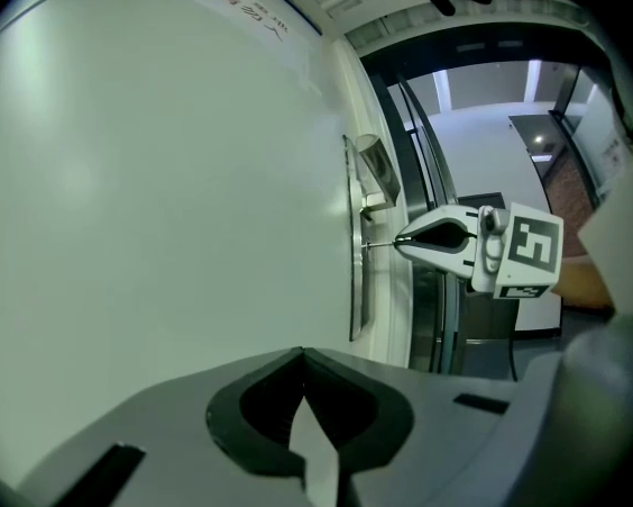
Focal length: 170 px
1. thin key visible? Return a boolean.
True
2. Distance of point (204, 160) from the lens (metres)? Leave out the unit.
0.087
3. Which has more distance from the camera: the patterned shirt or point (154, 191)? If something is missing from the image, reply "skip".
skip
4. Can you tell how far point (352, 270) is from the camera (metres)? Leave out the unit.
0.227
